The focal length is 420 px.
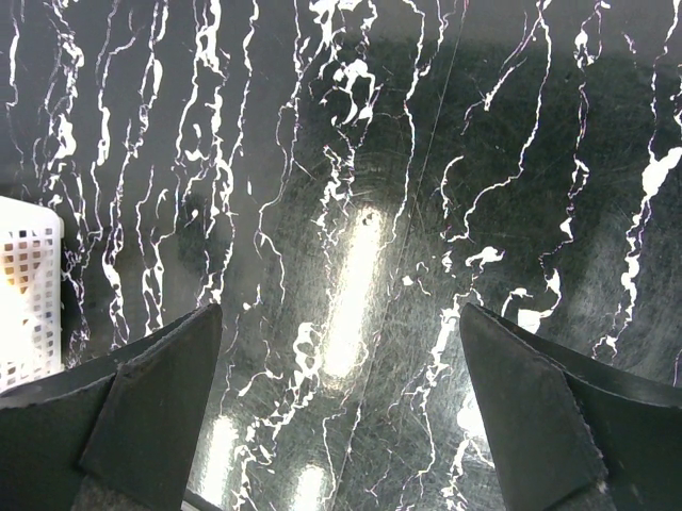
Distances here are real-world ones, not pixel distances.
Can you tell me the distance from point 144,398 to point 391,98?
242 mm

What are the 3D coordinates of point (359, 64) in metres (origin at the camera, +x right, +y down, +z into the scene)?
(0.010, -0.133, 0.282)

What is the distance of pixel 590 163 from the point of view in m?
0.236

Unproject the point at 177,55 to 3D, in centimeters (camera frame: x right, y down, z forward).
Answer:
(-13.8, -16.8, 34.1)

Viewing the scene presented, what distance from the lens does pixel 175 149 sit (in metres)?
0.352

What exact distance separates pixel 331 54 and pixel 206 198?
15.1cm

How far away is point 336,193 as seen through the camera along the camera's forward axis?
0.299m

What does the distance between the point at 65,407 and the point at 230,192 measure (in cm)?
28.3

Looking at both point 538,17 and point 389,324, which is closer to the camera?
point 538,17

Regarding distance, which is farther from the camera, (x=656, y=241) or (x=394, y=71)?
(x=394, y=71)

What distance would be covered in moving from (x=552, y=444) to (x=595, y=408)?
19mm

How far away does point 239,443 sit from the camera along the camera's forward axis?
0.360 m

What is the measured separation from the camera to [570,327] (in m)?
0.249

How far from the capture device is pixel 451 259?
27.2cm

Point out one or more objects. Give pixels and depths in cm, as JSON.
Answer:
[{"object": "marbled table", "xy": [352, 160], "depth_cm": 29.2}]

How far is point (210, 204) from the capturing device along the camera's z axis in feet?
1.129

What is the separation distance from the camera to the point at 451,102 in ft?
0.859

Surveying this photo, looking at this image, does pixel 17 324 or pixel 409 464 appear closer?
pixel 409 464
